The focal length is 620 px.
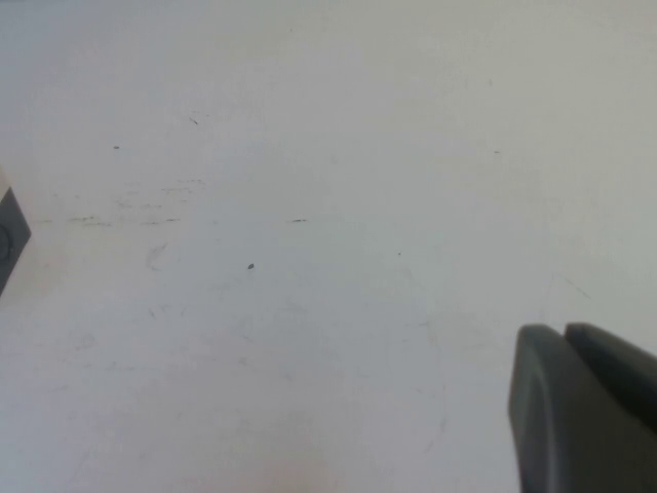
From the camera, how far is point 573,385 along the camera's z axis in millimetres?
85

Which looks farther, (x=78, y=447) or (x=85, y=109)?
(x=85, y=109)

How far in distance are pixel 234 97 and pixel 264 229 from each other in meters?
0.160

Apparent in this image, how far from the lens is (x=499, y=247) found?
344 millimetres

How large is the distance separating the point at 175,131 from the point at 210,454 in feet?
0.892

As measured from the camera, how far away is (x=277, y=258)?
35.3 cm

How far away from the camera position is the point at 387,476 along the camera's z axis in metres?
0.242

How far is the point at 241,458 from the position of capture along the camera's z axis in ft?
0.842

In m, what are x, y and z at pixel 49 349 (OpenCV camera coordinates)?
(-0.136, 0.049, 0.315)

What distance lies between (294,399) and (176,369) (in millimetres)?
61

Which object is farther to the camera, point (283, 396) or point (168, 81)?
point (168, 81)

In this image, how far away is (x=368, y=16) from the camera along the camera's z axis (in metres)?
0.559

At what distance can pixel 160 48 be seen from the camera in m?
0.545

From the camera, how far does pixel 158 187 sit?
0.413 m

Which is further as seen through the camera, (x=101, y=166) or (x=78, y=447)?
(x=101, y=166)

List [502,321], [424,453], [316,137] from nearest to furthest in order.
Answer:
[424,453] < [502,321] < [316,137]

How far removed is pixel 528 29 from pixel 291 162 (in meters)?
0.254

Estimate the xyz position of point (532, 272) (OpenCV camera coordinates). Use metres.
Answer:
(0.111, 0.010, 0.326)

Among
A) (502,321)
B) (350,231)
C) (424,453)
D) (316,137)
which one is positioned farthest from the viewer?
(316,137)

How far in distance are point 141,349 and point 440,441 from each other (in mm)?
152

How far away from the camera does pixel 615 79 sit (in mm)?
465

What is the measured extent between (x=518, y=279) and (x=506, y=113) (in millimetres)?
168

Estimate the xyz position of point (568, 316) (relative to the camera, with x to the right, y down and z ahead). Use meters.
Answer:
(0.118, 0.030, 0.299)
